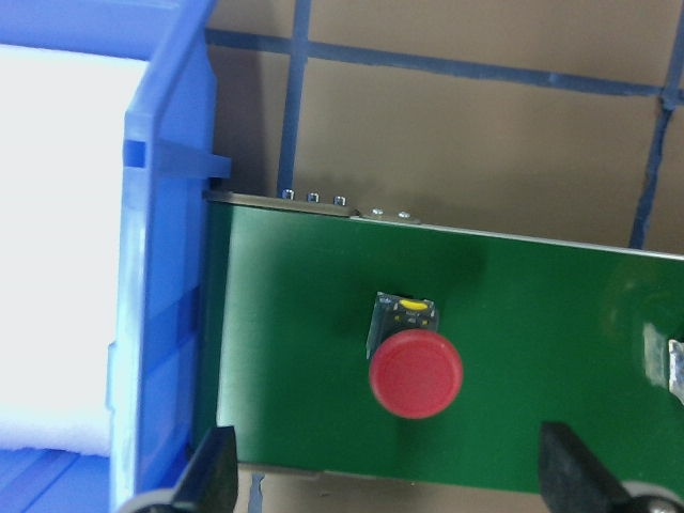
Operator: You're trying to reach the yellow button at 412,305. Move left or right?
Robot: right
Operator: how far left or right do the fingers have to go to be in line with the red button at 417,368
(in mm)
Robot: right 21 mm
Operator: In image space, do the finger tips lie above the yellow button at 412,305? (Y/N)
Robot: N
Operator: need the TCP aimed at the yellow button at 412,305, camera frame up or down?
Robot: up
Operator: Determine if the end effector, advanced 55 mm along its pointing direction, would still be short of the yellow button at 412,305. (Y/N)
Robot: Y
